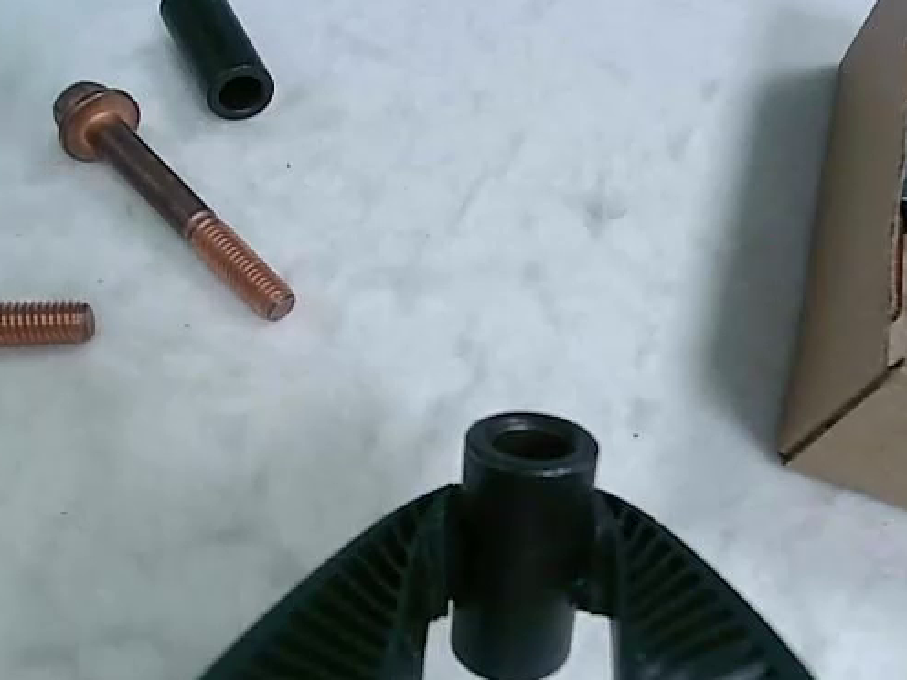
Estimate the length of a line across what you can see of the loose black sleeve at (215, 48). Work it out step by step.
Actual size ~ 1.7 cm
Edges: (188, 65), (245, 32)
Apparent size = sqrt((245 - 188)**2 + (65 - 32)**2) = 66 px
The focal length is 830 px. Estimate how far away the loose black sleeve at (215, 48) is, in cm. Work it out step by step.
Depth = focal length * actual size / apparent size = 830 * 1.7 / 66 = 21.4 cm
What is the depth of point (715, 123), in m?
0.245
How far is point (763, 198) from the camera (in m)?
0.234
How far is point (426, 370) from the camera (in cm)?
19.7
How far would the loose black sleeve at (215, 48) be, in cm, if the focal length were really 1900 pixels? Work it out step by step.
Depth = focal length * actual size / apparent size = 1900 * 1.7 / 66 = 48.9 cm
